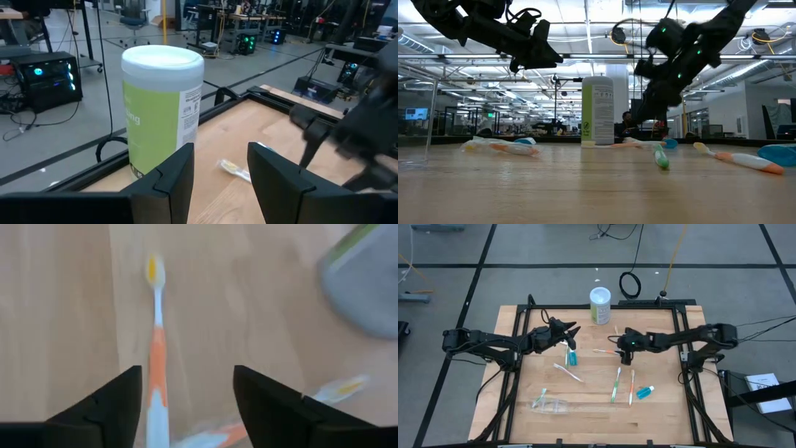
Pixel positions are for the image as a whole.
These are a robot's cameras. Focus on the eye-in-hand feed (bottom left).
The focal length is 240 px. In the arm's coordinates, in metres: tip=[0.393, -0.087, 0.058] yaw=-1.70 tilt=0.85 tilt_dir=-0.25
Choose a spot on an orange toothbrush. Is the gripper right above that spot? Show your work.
Orange toothbrush: at (156, 359)
Spot straight below the gripper: (169, 400)
Gap right in the image ≈ -0.011 m
Gap up in the image ≈ 0.029 m
Image right, in the arm's axes = (cos(yaw), sin(yaw)) = (cos(-1.70), sin(-1.70)) = (-0.129, -0.992)
Image up, in the arm's axes = (-sin(yaw), cos(yaw)) = (0.992, -0.129)
Move = gap right × image right + gap up × image up = -0.011 × (-0.129, -0.992) + 0.029 × (0.992, -0.129) = (0.030, 0.007) m
New position = tip + move = (0.393, -0.087) + (0.030, 0.007) = (0.423, -0.080) m
Length of the move = √(0.030² + 0.007²) = 0.031 m
Lined up (within 0.02 m)? 0.031 ≥ 0.02, so no
